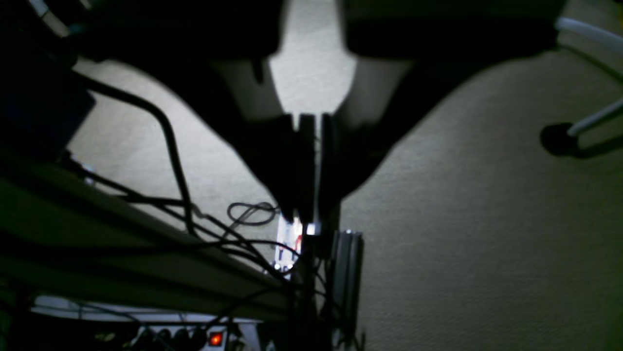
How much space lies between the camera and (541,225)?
559 mm

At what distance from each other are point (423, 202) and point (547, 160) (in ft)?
0.988

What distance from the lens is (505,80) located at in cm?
76.4

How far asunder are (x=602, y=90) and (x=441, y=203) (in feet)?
1.852

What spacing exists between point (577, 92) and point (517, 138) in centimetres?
23.7

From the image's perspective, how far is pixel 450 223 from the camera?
603 millimetres

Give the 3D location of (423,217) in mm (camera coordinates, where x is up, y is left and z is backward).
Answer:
(-106, -277, -621)

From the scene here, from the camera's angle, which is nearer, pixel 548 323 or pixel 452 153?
pixel 548 323

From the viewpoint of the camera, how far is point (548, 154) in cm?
62.9

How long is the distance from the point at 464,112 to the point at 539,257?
16.04 inches

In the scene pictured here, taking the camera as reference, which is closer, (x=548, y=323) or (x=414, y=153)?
(x=548, y=323)

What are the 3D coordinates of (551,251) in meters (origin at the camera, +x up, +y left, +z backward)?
(-0.158, -0.494, -0.533)

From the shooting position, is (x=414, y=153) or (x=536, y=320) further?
(x=414, y=153)

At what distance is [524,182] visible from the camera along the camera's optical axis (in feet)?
2.008

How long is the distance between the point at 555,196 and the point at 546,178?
4.5 centimetres

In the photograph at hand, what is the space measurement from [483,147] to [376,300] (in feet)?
1.569

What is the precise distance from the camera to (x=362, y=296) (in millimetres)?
568

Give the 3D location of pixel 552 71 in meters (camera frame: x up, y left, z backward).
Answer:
(0.298, -0.699, -0.743)

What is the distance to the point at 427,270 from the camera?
0.565 m

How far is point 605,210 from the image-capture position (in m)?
0.538

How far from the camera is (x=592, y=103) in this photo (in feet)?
2.181
